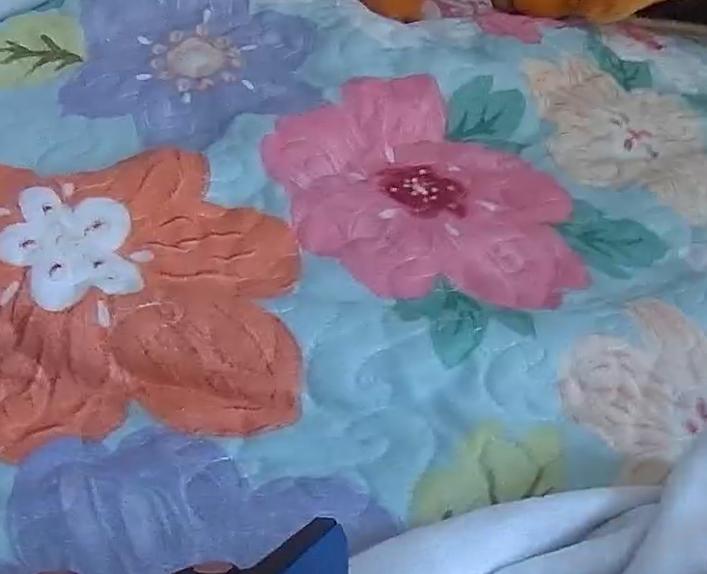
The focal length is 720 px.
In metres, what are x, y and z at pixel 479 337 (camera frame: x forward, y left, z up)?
(0.274, -0.048, -0.019)

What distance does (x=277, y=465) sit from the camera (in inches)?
8.91

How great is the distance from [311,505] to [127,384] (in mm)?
76

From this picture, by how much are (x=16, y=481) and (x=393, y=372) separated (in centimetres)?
13.7

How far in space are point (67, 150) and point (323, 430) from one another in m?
0.18

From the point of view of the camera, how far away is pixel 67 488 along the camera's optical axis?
0.21m

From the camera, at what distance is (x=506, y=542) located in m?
0.18

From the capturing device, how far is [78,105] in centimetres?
33.2

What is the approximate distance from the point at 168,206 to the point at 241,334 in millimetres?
68

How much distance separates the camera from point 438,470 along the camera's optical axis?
0.23 metres

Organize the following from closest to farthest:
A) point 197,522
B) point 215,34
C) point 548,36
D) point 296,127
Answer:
1. point 197,522
2. point 296,127
3. point 215,34
4. point 548,36

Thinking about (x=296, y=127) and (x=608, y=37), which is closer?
(x=296, y=127)

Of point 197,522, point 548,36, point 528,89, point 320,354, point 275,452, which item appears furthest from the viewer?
point 548,36

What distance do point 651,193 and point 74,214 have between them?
31.3cm

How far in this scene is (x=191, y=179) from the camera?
0.992 ft

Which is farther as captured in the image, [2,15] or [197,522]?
[2,15]

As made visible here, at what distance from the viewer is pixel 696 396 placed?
279 mm

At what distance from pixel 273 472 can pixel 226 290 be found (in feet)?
0.24

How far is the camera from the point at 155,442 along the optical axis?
22.5 centimetres

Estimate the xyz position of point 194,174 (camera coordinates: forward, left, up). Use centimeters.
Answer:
(30.5, 7.0, 4.9)

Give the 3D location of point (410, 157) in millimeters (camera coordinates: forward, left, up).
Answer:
(363, -27, 66)

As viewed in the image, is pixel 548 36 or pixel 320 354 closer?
pixel 320 354

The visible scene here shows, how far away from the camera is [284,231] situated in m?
0.30
